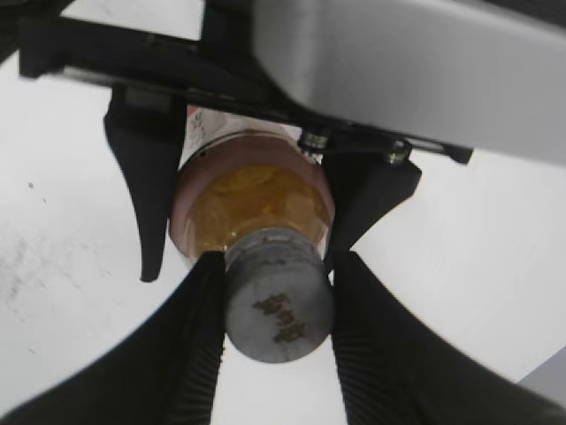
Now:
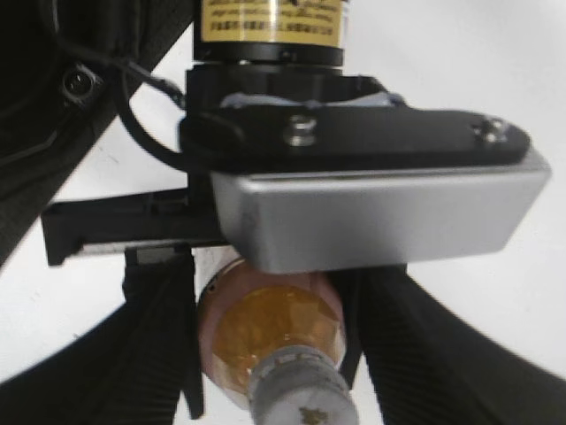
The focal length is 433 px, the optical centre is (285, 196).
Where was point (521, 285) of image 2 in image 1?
[488, 242]
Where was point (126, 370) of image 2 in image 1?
on the gripper
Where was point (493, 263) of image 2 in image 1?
[469, 215]
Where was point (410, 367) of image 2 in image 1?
on the gripper
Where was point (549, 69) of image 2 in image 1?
out of view
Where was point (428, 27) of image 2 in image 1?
out of view
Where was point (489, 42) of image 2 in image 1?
out of view
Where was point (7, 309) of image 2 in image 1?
out of view
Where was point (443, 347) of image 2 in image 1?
on the gripper
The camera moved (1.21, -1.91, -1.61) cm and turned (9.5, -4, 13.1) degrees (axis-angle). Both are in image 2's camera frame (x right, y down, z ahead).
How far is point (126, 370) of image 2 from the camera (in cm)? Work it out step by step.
Match in image 1: it moves with the camera, so can't triangulate
Estimated depth ≈ 6.9 cm
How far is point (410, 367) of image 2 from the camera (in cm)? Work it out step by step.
Match in image 1: it moves with the camera, so can't triangulate
Estimated depth ≈ 8.2 cm
